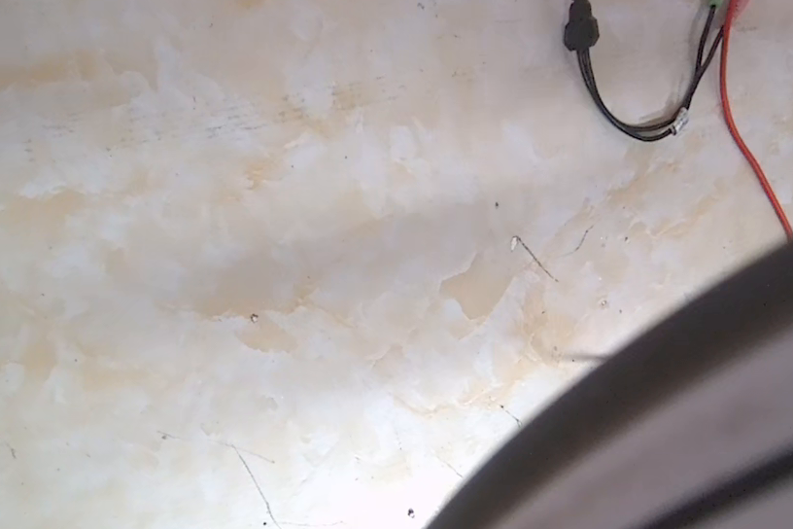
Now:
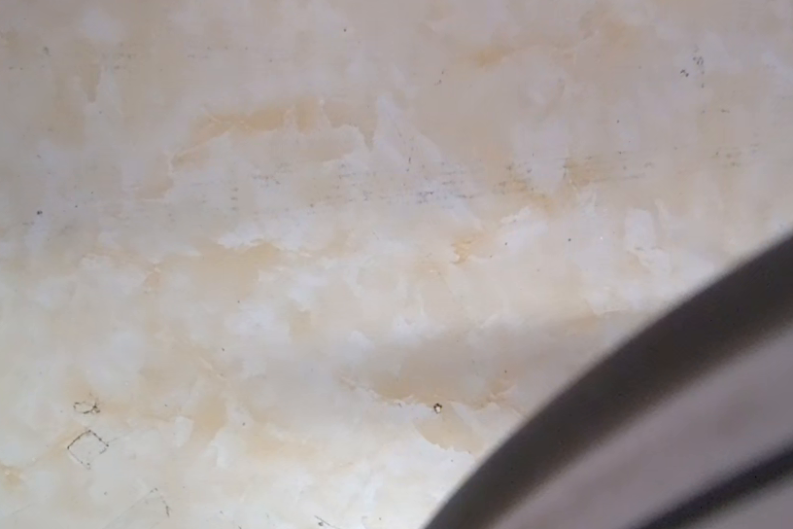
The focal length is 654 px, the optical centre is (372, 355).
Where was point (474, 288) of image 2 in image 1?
[269, 209]
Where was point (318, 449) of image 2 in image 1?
[150, 372]
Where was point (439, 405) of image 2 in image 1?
[255, 315]
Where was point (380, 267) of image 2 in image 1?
[182, 200]
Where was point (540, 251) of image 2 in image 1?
[322, 170]
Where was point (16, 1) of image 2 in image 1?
out of view
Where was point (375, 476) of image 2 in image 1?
[207, 386]
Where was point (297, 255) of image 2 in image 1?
[101, 197]
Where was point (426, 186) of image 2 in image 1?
[212, 122]
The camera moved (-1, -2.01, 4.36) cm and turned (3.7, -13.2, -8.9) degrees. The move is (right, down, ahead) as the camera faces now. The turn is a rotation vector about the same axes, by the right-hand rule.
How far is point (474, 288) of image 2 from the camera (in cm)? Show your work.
Same point in image 1: (269, 209)
Lens distortion: small, but non-square pixels can throw off triangulation
Estimated depth: about 27.3 cm
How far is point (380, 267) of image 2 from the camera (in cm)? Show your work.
Same point in image 1: (182, 200)
Lens distortion: small, but non-square pixels can throw off triangulation
Estimated depth: about 27.0 cm
